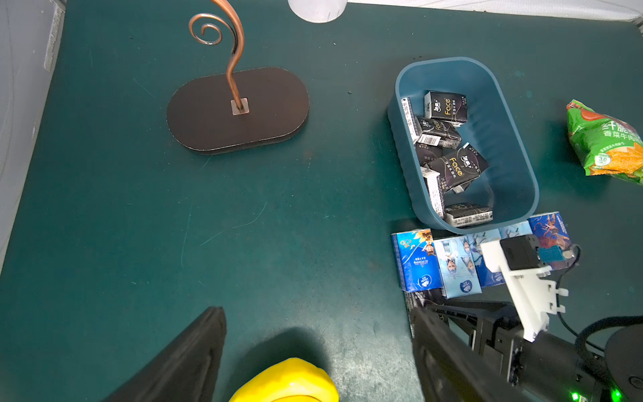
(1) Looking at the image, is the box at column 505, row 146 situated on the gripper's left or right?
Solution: right
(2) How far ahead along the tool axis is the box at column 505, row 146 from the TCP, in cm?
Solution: 25.5
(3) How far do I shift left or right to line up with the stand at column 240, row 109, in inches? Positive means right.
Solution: -4.7
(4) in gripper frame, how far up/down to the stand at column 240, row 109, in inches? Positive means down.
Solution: -1.7
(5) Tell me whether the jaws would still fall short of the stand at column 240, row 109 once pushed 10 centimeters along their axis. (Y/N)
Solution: Y
